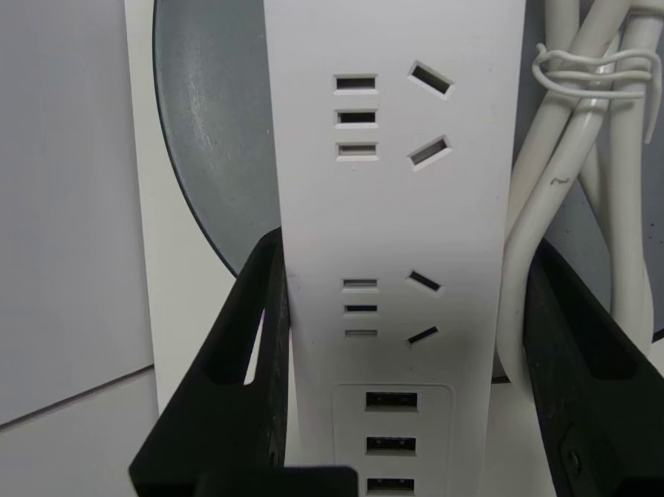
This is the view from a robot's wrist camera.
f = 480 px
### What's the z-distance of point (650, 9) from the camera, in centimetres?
~8.4 centimetres.

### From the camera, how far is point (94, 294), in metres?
~0.230 metres.

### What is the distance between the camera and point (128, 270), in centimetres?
~24.7 centimetres.

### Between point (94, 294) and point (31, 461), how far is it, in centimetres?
~7.4 centimetres.

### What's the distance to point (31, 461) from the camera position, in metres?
~0.207 metres.

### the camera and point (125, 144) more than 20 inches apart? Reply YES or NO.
NO.

